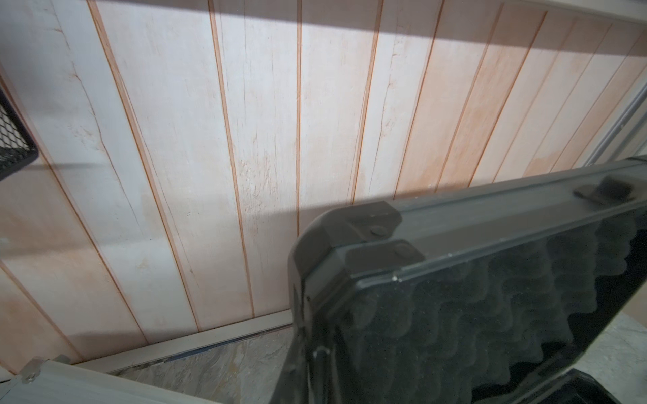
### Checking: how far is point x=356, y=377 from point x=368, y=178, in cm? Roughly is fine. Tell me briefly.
The distance from point x=356, y=377 to point x=368, y=178 is 24 centimeters.

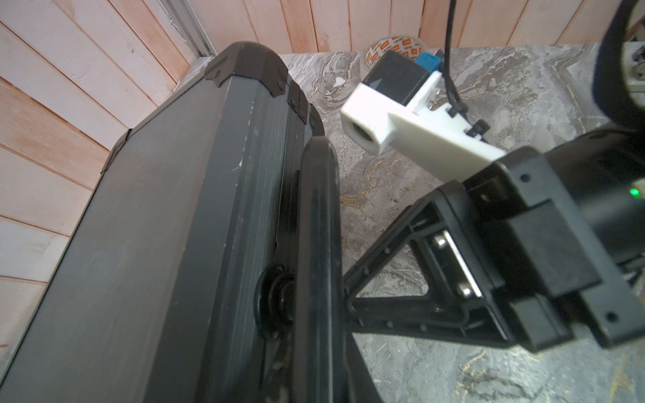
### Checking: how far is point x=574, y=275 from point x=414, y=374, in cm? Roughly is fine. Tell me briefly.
The distance from point x=574, y=275 to point x=414, y=374 is 16 centimeters.

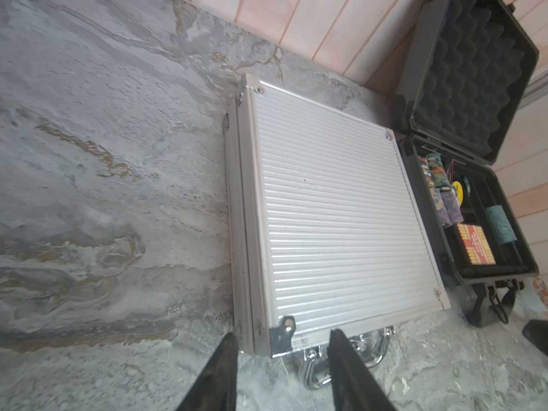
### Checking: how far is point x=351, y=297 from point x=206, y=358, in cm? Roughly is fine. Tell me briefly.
The distance from point x=351, y=297 to point x=206, y=358 is 11 centimeters.

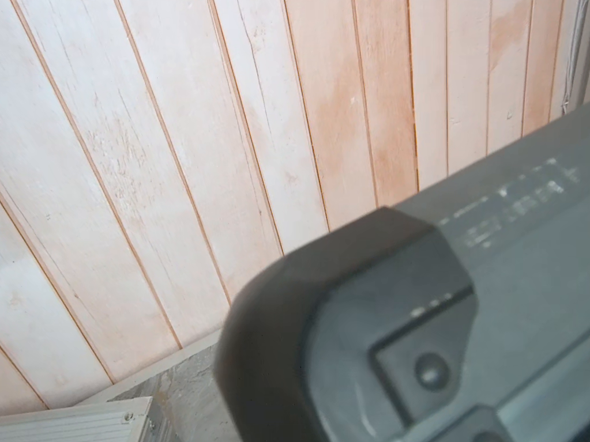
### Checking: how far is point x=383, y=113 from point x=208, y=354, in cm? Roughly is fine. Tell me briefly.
The distance from point x=383, y=113 to point x=208, y=354 is 31 centimeters.

